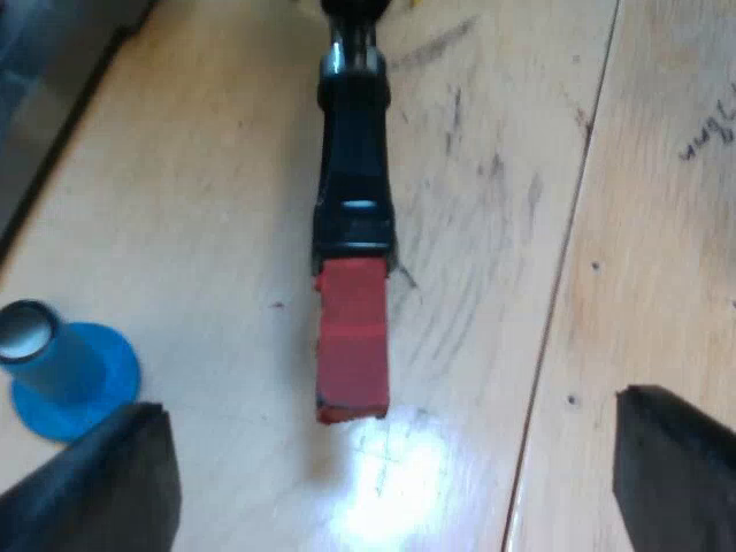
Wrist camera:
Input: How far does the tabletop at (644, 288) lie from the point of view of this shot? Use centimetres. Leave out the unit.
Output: 33.6
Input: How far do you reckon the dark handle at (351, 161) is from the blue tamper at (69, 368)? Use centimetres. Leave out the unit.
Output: 12.9
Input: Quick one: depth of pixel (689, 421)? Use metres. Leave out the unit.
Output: 0.101
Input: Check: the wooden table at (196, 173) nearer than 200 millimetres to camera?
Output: No
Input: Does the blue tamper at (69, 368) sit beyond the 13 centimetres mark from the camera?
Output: Yes
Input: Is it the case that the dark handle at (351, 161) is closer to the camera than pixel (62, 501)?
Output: No
